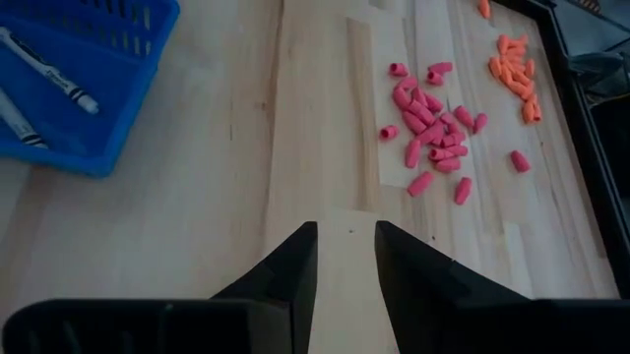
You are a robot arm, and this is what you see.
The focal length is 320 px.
Prompt: Tell me the sideways offset of the pink crayon at pixel (x=411, y=151) relative to the end effector. Use centimeters.
Response: right by 7.2 cm

Prompt: How much up or down, in tool terms, separates the jaws' aim from the white crayon at pixel (x=75, y=92) in centimeters?
Response: up by 3.7 cm

Prompt: How much left-right adjustment before the fingers are lined up with the white crayon at pixel (x=75, y=92) in centimeters?
Response: left by 15.9 cm

